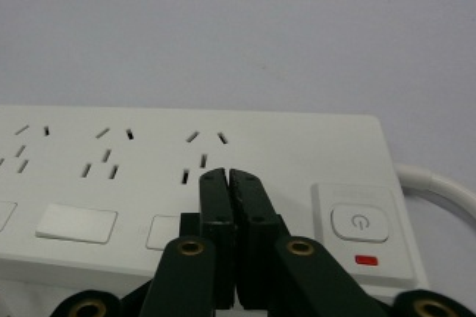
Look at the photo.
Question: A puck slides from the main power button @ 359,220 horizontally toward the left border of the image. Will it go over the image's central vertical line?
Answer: Yes.

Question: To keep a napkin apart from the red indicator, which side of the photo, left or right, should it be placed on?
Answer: Left.

